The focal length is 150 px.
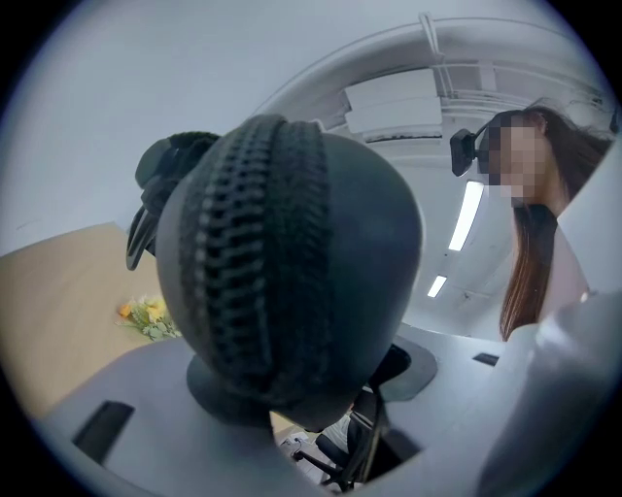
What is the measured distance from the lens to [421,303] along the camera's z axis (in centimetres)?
365.5

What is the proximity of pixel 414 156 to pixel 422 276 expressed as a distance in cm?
313.4

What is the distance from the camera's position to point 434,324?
9.662 ft

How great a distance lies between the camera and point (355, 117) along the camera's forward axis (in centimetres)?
120.6

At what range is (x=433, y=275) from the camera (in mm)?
2926

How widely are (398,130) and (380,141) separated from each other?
0.23 metres

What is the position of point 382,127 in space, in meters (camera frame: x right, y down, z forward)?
(0.705, -1.177, 1.146)

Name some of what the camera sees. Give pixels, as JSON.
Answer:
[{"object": "case", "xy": [292, 262]}]

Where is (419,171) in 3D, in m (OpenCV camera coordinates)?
(1.578, -1.093, 1.737)

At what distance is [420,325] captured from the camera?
3164mm

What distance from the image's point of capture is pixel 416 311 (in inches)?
151.91

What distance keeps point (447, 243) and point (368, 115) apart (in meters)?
2.58

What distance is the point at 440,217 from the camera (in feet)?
6.54

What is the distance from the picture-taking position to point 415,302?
3.85 meters
